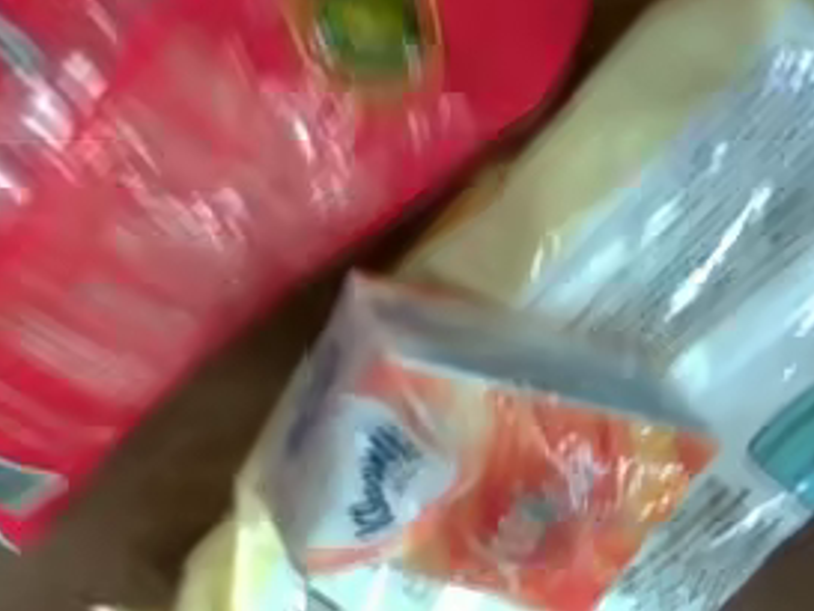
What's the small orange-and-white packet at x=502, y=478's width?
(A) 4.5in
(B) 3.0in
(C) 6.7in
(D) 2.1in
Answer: D
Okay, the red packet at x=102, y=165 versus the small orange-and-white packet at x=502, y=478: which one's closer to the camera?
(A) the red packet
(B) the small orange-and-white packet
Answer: A
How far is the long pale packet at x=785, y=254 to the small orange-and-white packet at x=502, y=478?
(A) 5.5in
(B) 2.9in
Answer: B
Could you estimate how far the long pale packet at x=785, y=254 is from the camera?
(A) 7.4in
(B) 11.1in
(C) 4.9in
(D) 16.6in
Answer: A
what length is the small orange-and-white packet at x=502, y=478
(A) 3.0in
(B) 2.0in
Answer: A
